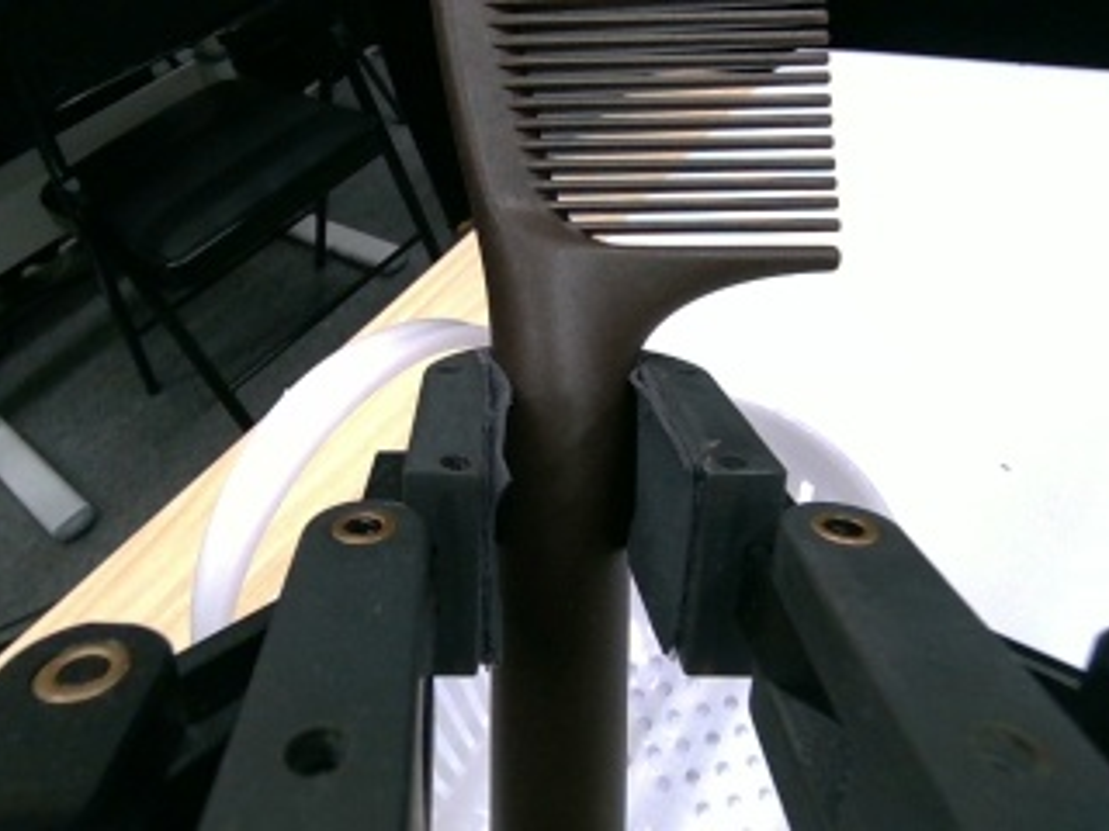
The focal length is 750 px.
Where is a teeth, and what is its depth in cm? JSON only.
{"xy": [670, 91], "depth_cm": 10.2}
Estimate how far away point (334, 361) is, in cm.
12.2
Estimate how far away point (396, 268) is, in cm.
143.8
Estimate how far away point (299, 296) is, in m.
1.46
